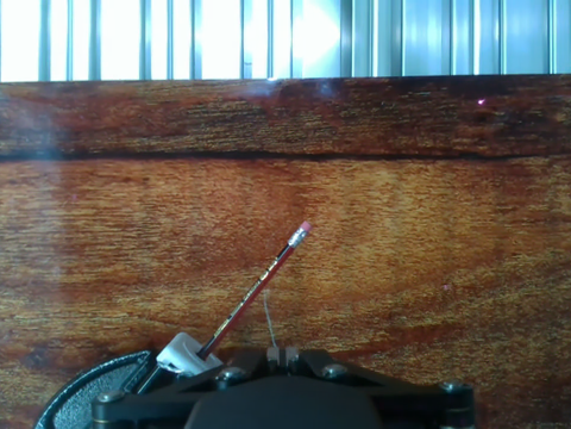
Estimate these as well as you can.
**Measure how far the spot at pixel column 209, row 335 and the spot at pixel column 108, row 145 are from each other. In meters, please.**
0.168 m

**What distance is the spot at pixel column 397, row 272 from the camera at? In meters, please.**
0.420 m

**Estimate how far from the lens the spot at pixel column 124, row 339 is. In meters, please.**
0.424 m

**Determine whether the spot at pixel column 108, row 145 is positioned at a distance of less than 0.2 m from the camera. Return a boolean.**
false

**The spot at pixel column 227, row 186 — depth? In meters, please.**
0.423 m

